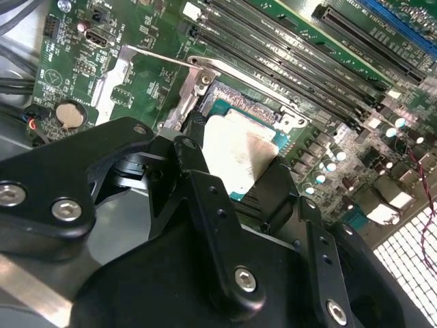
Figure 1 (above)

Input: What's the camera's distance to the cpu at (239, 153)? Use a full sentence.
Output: Relative to the camera, the cpu at (239, 153) sits at a depth of 15 cm.
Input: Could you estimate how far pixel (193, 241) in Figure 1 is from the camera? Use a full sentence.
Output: Pixel (193, 241) in Figure 1 has a depth from the camera of 7 cm.
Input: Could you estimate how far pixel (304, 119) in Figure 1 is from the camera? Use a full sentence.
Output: As far as I can tell, pixel (304, 119) in Figure 1 is 21 cm from the camera.
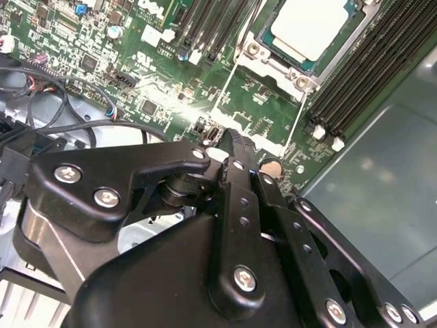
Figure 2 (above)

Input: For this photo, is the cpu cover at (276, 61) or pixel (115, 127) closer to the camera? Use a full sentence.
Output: Comparing how far the cpu cover at (276, 61) and pixel (115, 127) are from the camera, the nearer is the cpu cover at (276, 61).
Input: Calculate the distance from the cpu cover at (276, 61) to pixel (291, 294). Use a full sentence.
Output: distance from the cpu cover at (276, 61) to pixel (291, 294) is roughly 18 cm
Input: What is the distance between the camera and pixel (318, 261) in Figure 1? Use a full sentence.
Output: The z-distance from the camera to pixel (318, 261) in Figure 1 is 8 cm.
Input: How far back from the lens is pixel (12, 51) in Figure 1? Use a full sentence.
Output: Measured from the camera, pixel (12, 51) in Figure 1 is 20 cm away.
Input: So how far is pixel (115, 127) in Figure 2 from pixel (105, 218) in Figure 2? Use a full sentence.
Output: Pixel (105, 218) in Figure 2 lies at a distance from pixel (115, 127) in Figure 2 of about 21 cm.
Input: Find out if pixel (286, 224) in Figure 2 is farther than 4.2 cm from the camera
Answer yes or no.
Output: Yes
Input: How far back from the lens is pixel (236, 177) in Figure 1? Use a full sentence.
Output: The camera sees pixel (236, 177) in Figure 1 at a depth of 15 cm.
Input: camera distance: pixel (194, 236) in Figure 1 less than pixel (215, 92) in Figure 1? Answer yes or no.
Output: Yes
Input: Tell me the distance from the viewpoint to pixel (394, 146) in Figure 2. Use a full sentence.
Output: The scene depth at pixel (394, 146) in Figure 2 is 19 cm.
